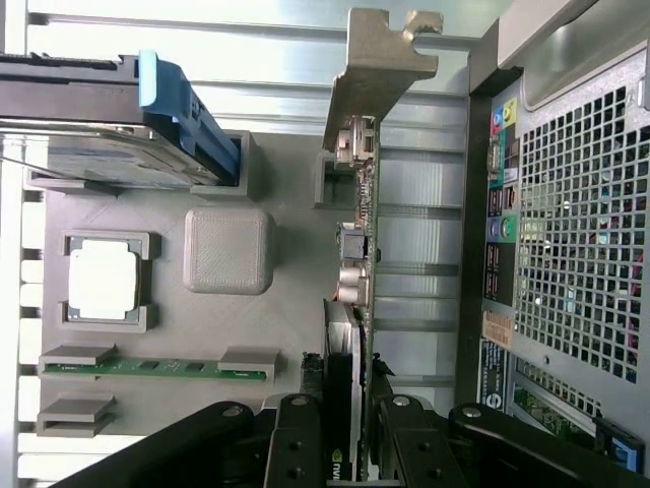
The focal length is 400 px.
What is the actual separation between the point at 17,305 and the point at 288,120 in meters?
0.227

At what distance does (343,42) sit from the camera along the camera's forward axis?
277mm

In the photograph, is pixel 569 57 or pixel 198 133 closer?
pixel 198 133

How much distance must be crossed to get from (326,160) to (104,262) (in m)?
0.155

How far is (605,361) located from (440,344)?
0.432 ft

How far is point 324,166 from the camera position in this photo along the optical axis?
0.233 meters

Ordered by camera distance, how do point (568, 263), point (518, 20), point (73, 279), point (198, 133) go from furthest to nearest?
point (73, 279)
point (518, 20)
point (568, 263)
point (198, 133)

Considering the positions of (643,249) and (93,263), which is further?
(93,263)

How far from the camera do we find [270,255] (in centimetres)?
13.7

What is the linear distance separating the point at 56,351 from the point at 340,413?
0.219m

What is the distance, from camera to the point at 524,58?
213mm

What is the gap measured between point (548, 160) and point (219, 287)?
6.73 inches

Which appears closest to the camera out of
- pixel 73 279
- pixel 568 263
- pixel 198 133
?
pixel 198 133

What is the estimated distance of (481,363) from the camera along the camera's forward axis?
267mm

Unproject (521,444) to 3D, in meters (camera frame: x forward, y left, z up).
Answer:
(0.087, -0.044, -0.043)

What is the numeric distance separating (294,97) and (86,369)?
0.222 metres

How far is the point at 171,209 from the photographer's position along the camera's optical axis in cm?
26.8

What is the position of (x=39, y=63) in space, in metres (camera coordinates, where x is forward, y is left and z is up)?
(0.120, 0.087, 0.056)

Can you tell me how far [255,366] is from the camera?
25.1 centimetres

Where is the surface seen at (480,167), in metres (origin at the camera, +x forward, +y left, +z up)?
(0.263, -0.103, 0.054)

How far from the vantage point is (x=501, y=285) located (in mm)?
242

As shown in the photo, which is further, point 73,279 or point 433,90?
point 433,90

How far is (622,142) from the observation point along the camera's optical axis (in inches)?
6.03
